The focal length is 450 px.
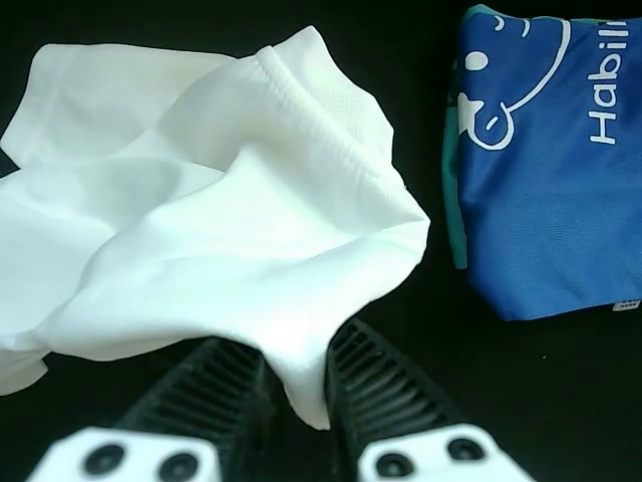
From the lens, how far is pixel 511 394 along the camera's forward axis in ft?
0.899

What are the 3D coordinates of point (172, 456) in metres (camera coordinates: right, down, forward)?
(-0.026, 0.035, 0.073)

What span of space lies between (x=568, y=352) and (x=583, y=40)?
0.179m

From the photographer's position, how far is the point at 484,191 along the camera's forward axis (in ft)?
0.762

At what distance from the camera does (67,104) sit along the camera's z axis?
24.6cm

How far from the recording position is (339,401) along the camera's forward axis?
92mm

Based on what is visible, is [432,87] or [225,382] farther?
[432,87]

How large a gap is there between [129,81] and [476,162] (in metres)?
0.190

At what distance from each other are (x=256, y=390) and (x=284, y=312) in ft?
0.080

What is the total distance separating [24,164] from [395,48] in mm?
217

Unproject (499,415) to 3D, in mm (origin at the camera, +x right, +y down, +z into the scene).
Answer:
(100, 104, 273)

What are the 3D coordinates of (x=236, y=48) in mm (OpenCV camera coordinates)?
(-56, -111, 261)

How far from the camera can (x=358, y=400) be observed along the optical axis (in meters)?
0.092

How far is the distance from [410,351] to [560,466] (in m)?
0.116

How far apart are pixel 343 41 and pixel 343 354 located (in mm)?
216

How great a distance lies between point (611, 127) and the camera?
0.248m

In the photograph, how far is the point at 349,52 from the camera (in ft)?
0.877

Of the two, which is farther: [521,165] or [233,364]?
[521,165]

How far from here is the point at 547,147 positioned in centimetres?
24.1

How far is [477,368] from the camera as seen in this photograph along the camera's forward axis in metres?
0.273

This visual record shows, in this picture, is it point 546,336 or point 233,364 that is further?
point 546,336
